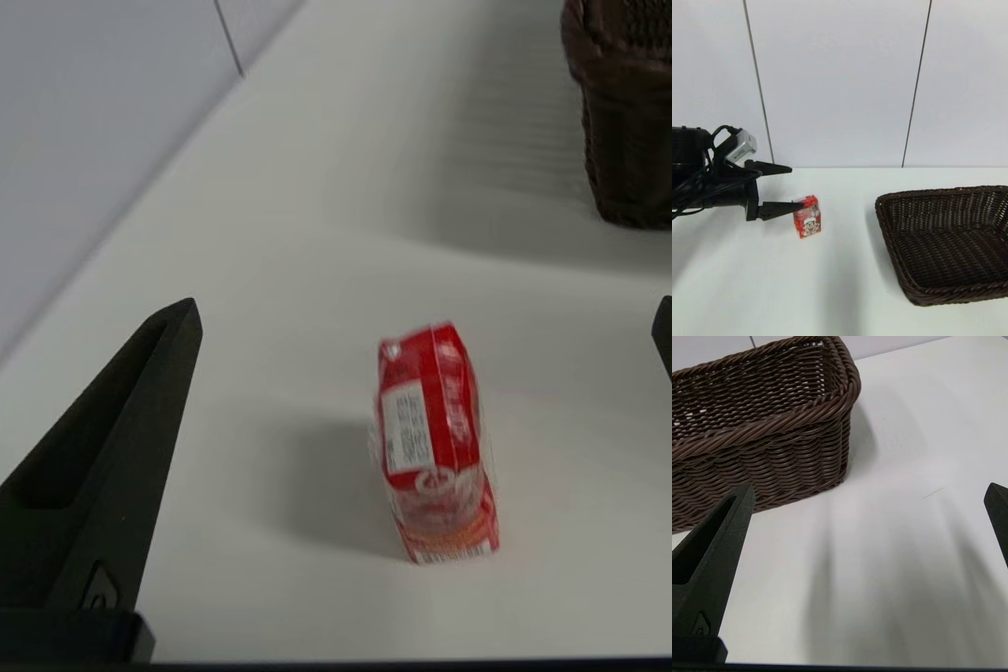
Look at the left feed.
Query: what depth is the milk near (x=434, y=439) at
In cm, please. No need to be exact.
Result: That's 17 centimeters.
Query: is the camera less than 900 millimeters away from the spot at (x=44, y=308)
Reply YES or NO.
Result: YES
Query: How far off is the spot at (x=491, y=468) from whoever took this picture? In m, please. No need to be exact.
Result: It's roughly 0.25 meters from the lens.
